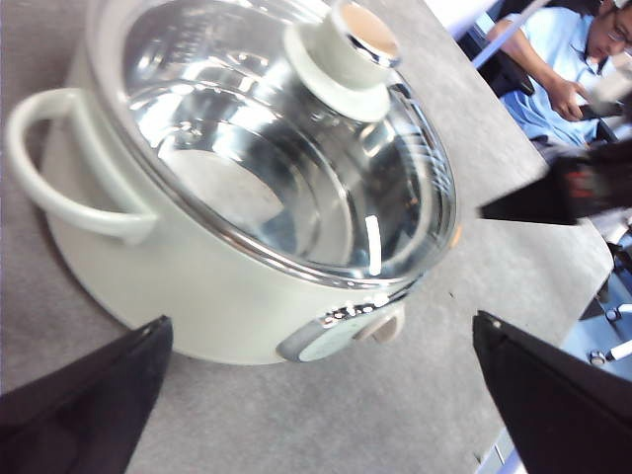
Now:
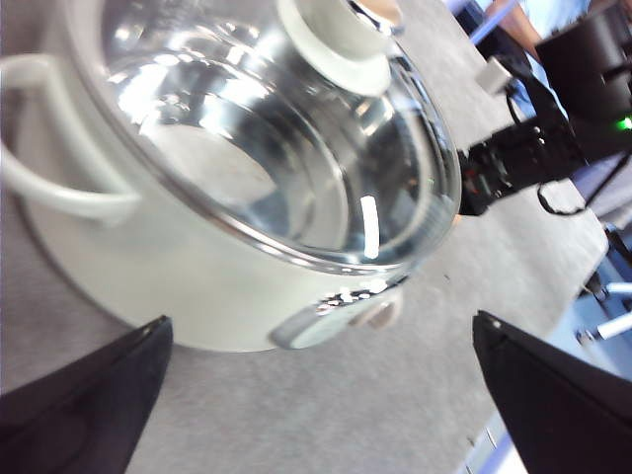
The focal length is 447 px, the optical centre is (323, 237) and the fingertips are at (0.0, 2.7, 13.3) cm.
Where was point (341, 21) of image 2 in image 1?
[342, 54]
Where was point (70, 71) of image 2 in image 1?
[94, 101]
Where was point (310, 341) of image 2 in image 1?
[317, 354]
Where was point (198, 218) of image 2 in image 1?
[210, 236]
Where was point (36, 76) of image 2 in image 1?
[63, 107]
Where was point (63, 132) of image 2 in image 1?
[89, 157]
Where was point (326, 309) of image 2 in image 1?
[331, 322]
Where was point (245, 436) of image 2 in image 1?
[254, 448]
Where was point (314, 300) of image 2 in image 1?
[320, 313]
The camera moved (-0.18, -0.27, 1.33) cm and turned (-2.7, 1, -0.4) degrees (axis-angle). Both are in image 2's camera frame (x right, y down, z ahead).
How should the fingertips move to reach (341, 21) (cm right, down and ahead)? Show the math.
Match in image 1: (342, 54)
Lens distortion: small
Without the rotation = (342, 54) rotated by (2.7, -1, 0.4) degrees = (336, 29)
Disparity in y = 29 − 21 = 8 px, too small to triangulate
Depth ≈ 20.8 cm
Right of the camera = (x − centre x) × depth ÷ focal length = (341 − 323) × 20.8 ÷ 447 = 0.8 cm
Down from the camera = (y − centre y) × depth ÷ focal length = (21 − 237) × 20.8 ÷ 447 = -10.1 cm
Offset = (right, down, depth) − fingertips = (0.8, -10.1, 20.8) − (0.0, 2.7, 13.3) = (0.8, -12.8, 7.5) cm
Would the fingertips close on that exact spot? no
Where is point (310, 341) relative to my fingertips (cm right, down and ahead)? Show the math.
Match in image 1: (317, 354)
Lens distortion: small
Without the rotation = (317, 354) rotated by (2.7, -1, 0.4) degrees = (309, 332)
Disparity in y = 332 − 341 = -9 px, too small to triangulate
Depth ≈ 25.8 cm
Right of the camera = (x − centre x) × depth ÷ focal length = (310 − 323) × 25.8 ÷ 447 = -0.8 cm
Down from the camera = (y − centre y) × depth ÷ focal length = (341 − 237) × 25.8 ÷ 447 = 6.0 cm
Offset = (right, down, depth) − fingertips = (-0.8, 6.0, 25.8) − (0.0, 2.7, 13.3) = (-0.8, 3.3, 12.5) cm
Would the fingertips close on that exact spot? no
